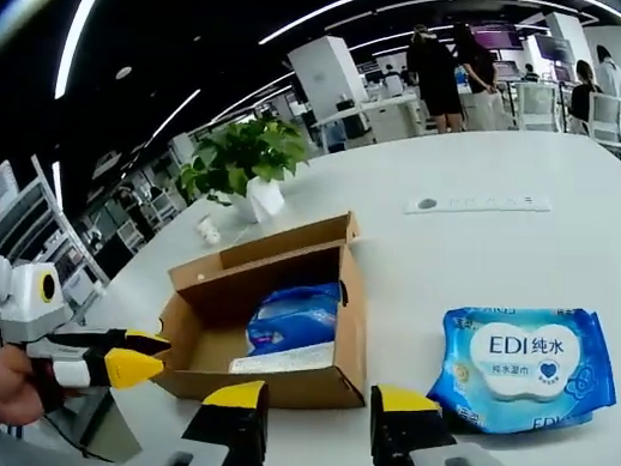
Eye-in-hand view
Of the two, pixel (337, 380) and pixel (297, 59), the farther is pixel (297, 59).
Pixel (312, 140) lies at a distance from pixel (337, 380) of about 546.0 centimetres.
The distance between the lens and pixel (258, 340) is 27.4 centimetres.
